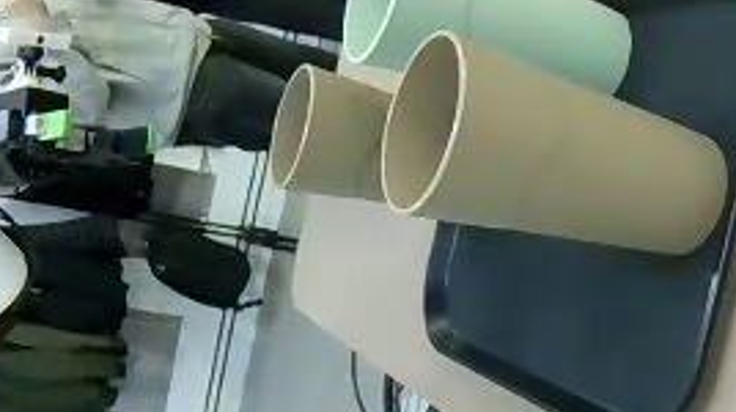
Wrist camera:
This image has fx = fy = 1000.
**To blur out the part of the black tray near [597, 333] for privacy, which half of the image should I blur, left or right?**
right

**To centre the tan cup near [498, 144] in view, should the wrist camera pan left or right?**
right

